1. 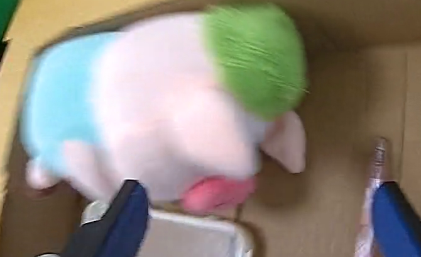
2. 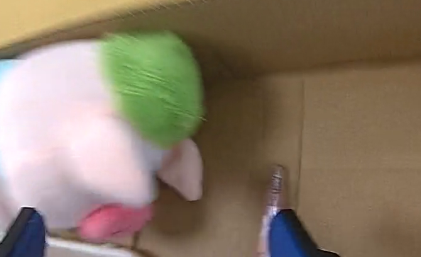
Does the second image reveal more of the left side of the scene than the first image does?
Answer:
No
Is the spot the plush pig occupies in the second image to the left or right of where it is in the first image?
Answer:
Left
